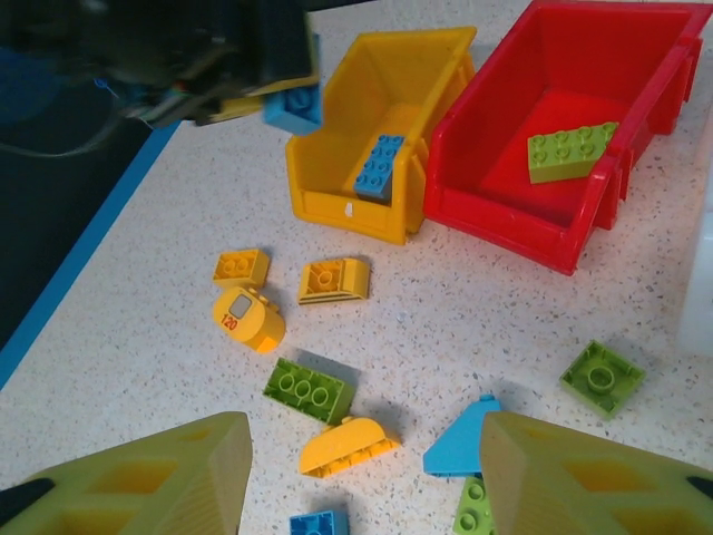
**Would a left-to-right scan of this photo reach the yellow cylinder at 248,319 before the blue slope?**
Yes.

**Tearing strips off a print of this image starting at its bottom, which of the yellow cylinder at 248,319 or the blue slope is torn away first?**
The blue slope.

**Taking horizontal pixel position as a number rising toward the right, does the blue slope score higher than the yellow cylinder at 248,319?**
Yes.

